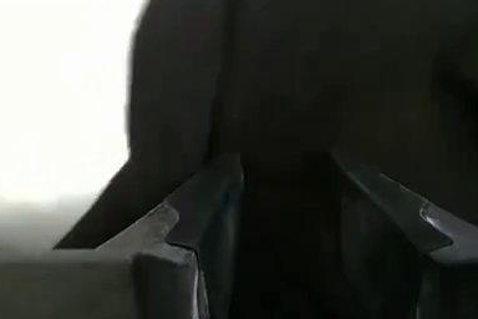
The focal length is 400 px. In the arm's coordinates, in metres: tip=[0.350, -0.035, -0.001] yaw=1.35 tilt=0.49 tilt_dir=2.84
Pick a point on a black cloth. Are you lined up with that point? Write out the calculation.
Black cloth: pixel (285, 142)
Spot straight below the gripper: (279, 170)
Offset right in the picture ≈ 0.001 m
Offset up in the picture ≈ 0.007 m
Picture right, in the arm's axes = (cos(yaw), sin(yaw)) = (cos(1.35), sin(1.35)) = (0.219, 0.976)
Picture up, in the arm's axes = (-sin(yaw), cos(yaw)) = (-0.976, 0.219)
Move = offset right × picture right + offset up × picture up = 0.001 × (0.219, 0.976) + 0.007 × (-0.976, 0.219) = (-0.007, 0.003) m
Target = tip + move = (0.350, -0.035) + (-0.007, 0.003) = (0.343, -0.032) m
Length of the move = √((-0.007)² + 0.003²) = 0.008 m
Lined up (within 0.02 m)? 0.008 < 0.02, so yes
